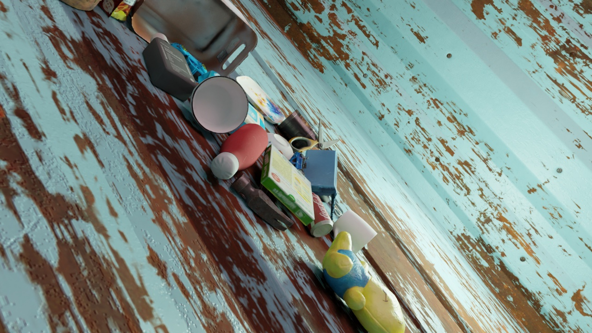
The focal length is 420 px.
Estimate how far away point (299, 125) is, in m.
1.283
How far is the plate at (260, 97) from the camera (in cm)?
132.2
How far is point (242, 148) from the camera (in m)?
0.788
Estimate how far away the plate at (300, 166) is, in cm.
115.6
